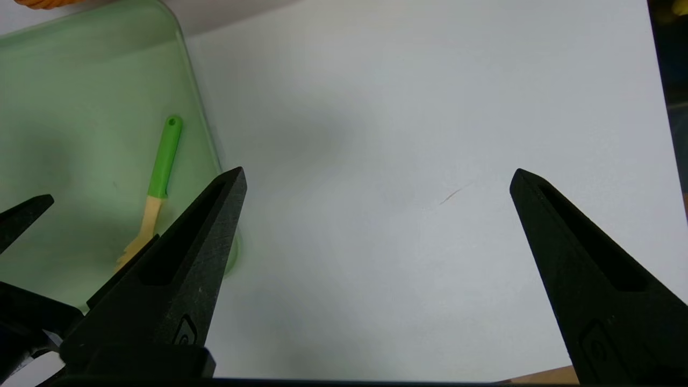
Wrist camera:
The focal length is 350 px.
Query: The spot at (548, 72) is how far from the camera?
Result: 31.1 cm
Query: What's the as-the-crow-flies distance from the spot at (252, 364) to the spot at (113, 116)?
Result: 27.6 cm
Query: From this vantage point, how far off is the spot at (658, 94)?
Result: 31.0 cm
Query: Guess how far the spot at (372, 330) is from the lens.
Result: 33.9 cm
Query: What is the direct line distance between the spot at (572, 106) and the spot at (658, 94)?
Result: 7.5 cm
